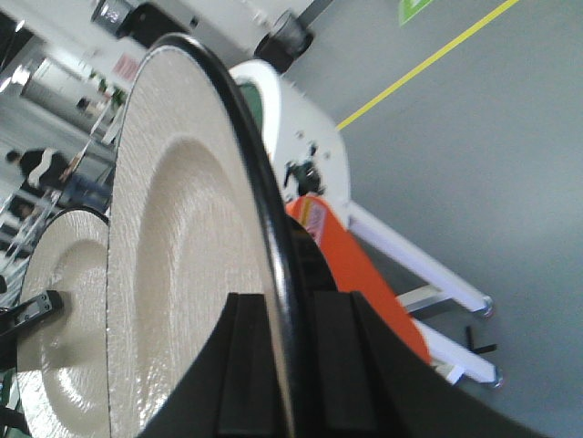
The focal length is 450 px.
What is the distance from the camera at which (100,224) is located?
363mm

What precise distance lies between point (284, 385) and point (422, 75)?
218.4 centimetres

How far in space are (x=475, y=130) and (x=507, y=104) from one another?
132 mm

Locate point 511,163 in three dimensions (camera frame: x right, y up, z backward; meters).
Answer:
(0.697, 0.125, -1.442)

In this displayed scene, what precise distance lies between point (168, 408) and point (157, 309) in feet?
0.513

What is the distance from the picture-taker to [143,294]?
226 mm

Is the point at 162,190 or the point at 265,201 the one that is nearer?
the point at 265,201

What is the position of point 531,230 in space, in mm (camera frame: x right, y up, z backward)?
(676, -77, -1282)

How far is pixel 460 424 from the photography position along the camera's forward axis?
0.214 ft

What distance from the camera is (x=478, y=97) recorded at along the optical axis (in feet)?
5.588

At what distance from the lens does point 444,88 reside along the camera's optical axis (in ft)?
6.214

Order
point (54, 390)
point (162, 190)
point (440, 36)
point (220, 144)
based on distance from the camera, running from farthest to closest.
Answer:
point (440, 36), point (54, 390), point (162, 190), point (220, 144)

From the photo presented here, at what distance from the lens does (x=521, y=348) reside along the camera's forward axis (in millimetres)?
1172

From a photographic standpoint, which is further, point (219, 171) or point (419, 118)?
point (419, 118)

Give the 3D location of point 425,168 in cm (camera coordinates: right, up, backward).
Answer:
(52.5, 13.6, -176.9)

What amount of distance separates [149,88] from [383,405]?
152 mm

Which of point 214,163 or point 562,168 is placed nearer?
point 214,163

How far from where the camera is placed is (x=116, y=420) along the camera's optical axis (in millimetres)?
226

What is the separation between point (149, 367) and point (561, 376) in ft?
3.734

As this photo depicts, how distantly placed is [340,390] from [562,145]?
4.834 feet

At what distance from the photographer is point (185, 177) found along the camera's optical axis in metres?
0.194

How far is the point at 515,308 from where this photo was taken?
1230 millimetres

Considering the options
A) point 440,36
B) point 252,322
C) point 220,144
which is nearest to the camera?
point 252,322
